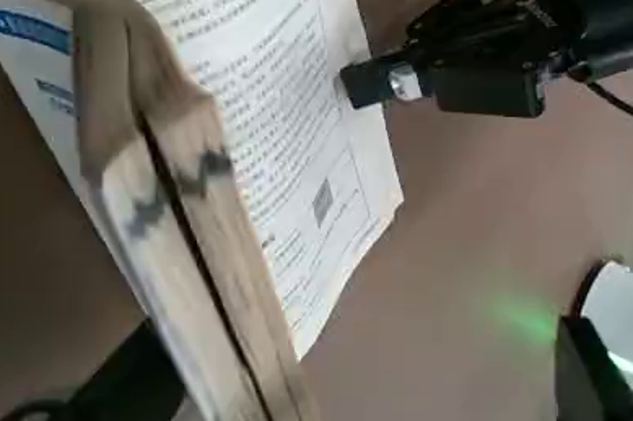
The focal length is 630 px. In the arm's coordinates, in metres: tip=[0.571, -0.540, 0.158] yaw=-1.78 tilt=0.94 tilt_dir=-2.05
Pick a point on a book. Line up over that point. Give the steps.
Book: at (179, 13)
Spot straight below the gripper: (84, 173)
Offset right in the picture ≈ 0.037 m
Offset up in the picture ≈ 0.059 m
Picture right, in the arm's axes = (cos(yaw), sin(yaw)) = (cos(-1.78), sin(-1.78)) = (-0.208, -0.978)
Picture up, in the arm's axes = (-sin(yaw), cos(yaw)) = (0.978, -0.208)
Move = offset right × picture right + offset up × picture up = 0.037 × (-0.208, -0.978) + 0.059 × (0.978, -0.208) = (0.050, -0.048) m
Goal = tip + move = (0.571, -0.540) + (0.050, -0.048) = (0.621, -0.588) m
Distance to move = √(0.050² + (-0.048)²) = 0.069 m
Lined up before the move (within 0.02 m)? 0.069 ≥ 0.02, so no
